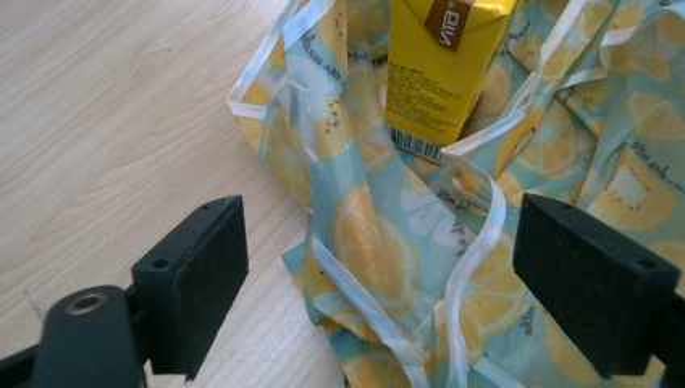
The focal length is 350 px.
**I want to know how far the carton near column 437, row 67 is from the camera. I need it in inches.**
Around 5.6 in.

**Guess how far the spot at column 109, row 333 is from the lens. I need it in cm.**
Its depth is about 5.5 cm.

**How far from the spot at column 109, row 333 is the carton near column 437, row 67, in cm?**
About 13.6 cm, straight-line.

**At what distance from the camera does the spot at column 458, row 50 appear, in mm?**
The spot at column 458, row 50 sits about 129 mm away.

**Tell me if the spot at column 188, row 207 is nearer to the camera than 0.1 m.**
Nope

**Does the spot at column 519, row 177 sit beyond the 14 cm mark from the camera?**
Yep

